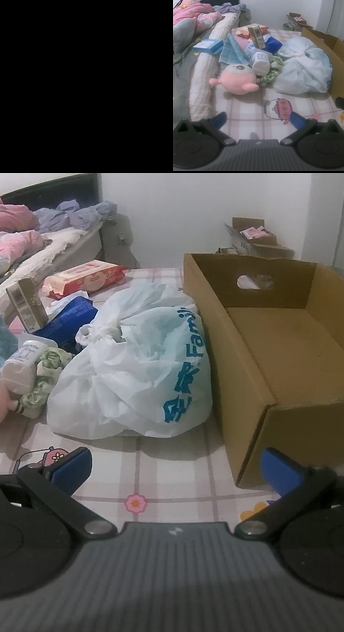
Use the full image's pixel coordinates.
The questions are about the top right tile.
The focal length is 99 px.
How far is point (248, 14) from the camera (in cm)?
147.5
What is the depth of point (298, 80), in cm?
24.2
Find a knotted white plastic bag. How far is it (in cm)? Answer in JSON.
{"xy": [303, 73], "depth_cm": 23.7}
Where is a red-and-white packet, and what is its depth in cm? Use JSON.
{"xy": [243, 31], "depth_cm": 47.8}
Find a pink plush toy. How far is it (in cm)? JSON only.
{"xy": [237, 80], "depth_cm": 20.9}
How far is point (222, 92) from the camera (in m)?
0.264
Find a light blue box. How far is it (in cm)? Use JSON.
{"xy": [208, 46], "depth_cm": 28.3}
